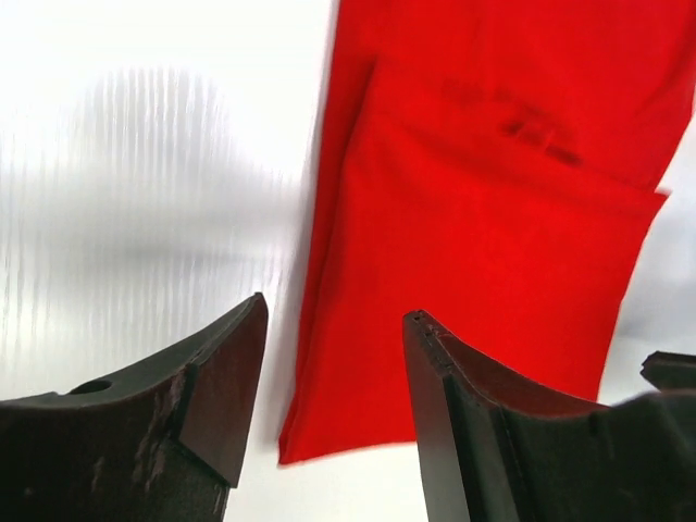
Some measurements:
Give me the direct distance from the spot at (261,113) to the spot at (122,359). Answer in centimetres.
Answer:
Just about 11.5 centimetres.
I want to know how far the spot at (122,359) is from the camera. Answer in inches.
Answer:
The camera is 6.9 inches from the spot at (122,359).
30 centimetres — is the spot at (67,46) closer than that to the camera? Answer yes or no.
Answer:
yes
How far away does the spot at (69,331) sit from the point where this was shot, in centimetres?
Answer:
I'd estimate 16.3 centimetres.
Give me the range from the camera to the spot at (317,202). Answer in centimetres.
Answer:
Its depth is about 19.2 centimetres.
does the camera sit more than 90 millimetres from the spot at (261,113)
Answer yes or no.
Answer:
yes
